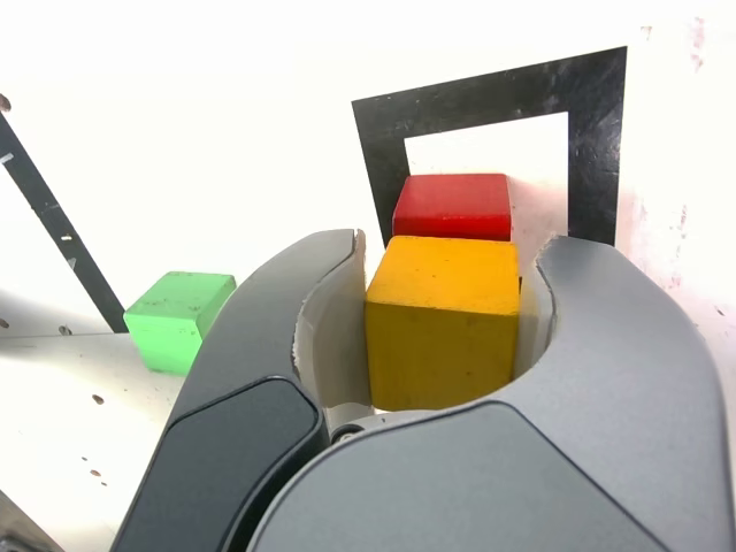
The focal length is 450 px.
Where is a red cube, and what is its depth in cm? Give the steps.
Location: (441, 206)
Endpoints: (396, 207), (510, 207)
Apparent size = 510 − 396 = 114 px
Physical size ≈ 3.9 cm
Distance from the camera = focal length × physical size / apparent size = 450 × 3.9 / 114 = 15.4 cm
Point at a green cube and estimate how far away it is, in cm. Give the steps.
Location: (169, 321)
Endpoints: (144, 364), (195, 272)
Apparent size = √((195 − 144)² + (364 − 272)²) = 105 px
Physical size ≈ 5.3 cm
Distance from the camera = focal length × physical size / apparent size = 450 × 5.3 / 105 = 22.7 cm
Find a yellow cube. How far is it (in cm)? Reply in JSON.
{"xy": [443, 293], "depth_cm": 11.6}
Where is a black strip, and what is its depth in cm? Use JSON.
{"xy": [581, 85], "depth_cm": 15.6}
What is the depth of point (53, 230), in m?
0.249
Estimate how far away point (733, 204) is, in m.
0.167
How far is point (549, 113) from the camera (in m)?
0.164
